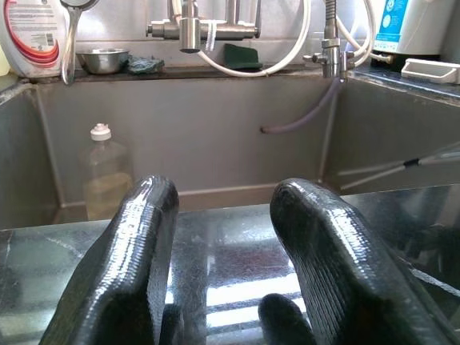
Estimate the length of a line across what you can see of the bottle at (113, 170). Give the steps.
Real size: about 6.7 cm
Edges: (87, 171), (130, 170)
Size in pixels = sqrt((130 - 87)^2 + (171 - 170)^2) = 43 px
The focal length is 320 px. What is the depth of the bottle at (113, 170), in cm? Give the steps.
Distance = focal length * real size / size in pixels = 320 * 6.7 / 43 = 49.9 cm
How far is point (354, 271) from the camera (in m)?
0.060
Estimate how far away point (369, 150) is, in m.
0.510
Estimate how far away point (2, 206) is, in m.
0.350
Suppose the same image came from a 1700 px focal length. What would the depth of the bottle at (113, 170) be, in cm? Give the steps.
Distance = focal length * real size / size in pixels = 1700 * 6.7 / 43 = 264.9 cm
